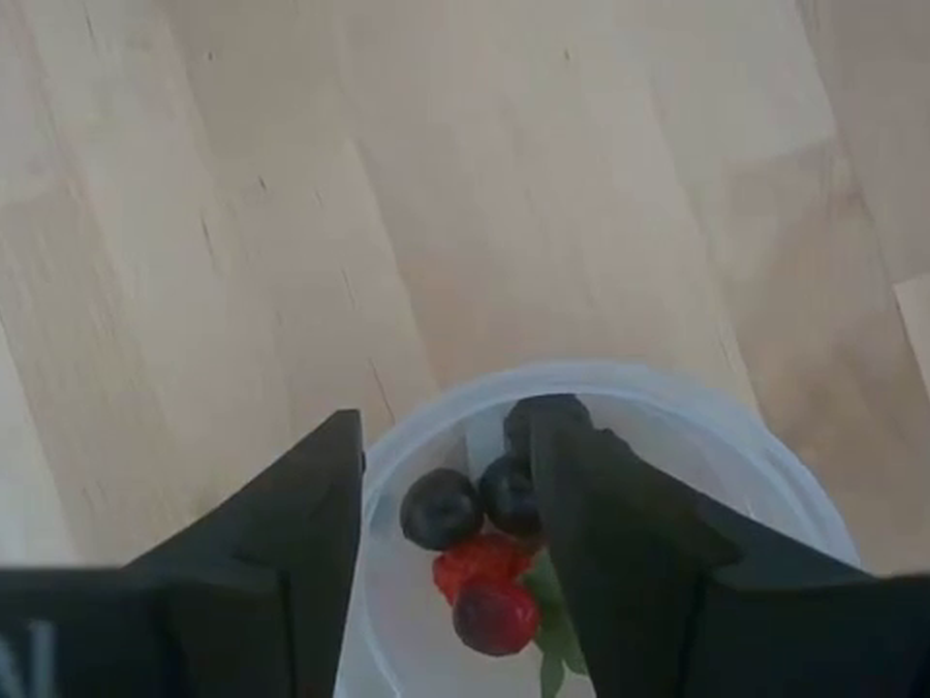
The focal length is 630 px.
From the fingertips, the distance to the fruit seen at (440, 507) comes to 0.074 metres.
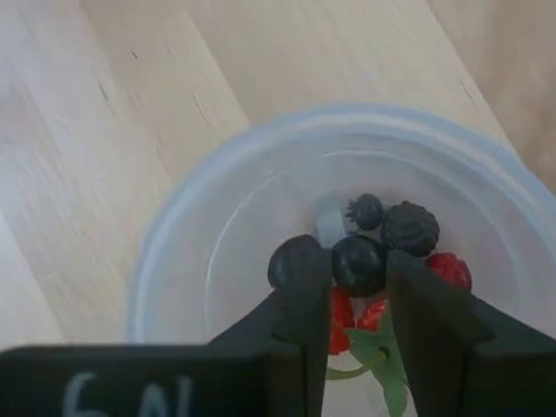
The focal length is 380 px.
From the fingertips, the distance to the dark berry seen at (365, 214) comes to 0.040 metres.
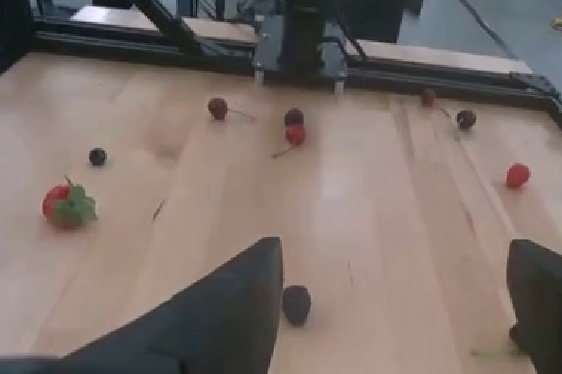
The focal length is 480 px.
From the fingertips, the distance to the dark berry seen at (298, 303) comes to 0.244 metres.
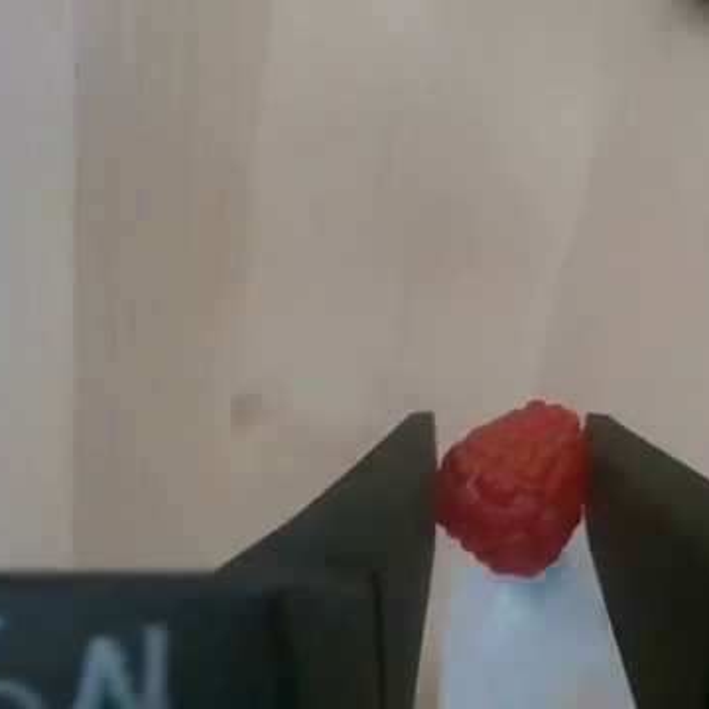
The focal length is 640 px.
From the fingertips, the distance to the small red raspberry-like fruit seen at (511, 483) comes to 0.018 metres.
